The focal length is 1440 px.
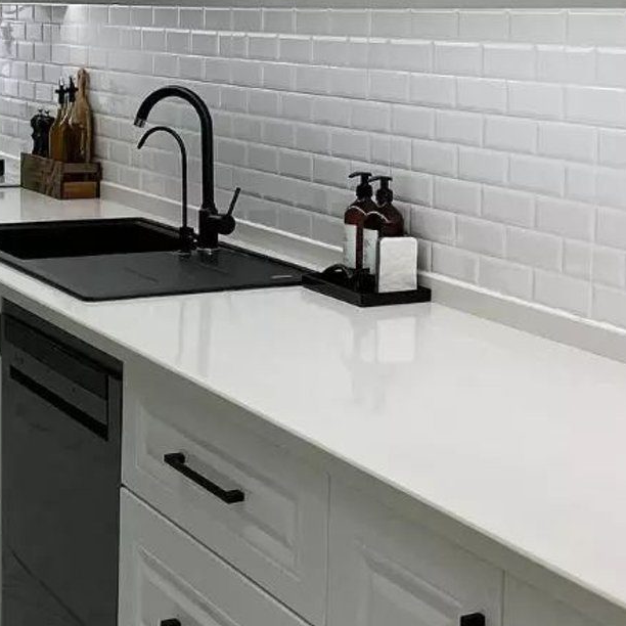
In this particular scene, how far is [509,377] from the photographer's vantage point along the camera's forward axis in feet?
7.02

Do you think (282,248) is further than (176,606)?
Yes

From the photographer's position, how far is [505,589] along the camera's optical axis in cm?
151

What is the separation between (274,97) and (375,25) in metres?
0.44

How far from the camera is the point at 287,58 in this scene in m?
3.16

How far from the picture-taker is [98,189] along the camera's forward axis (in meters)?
4.05

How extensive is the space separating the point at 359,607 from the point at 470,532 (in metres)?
0.30

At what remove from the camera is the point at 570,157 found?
7.71ft

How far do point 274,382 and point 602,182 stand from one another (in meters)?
0.63

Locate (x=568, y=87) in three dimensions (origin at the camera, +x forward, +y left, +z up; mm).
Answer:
(2339, -420, 370)

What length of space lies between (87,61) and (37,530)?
181 cm

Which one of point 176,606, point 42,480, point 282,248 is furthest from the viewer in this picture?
point 282,248

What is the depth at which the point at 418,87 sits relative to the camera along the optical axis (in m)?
2.72

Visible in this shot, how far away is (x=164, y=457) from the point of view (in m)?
2.23

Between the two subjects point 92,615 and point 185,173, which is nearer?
point 92,615

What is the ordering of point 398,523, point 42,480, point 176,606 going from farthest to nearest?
point 42,480 > point 176,606 > point 398,523

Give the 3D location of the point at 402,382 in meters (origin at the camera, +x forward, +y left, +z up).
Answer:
(2.11, -0.13, -0.10)

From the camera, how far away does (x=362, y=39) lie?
2.89 m

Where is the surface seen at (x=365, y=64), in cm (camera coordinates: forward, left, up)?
(288, -11, 50)

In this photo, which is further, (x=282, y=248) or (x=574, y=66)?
(x=282, y=248)

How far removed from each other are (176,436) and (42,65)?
8.31ft

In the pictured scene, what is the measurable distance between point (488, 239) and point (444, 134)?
0.78ft

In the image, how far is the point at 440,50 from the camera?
2656mm
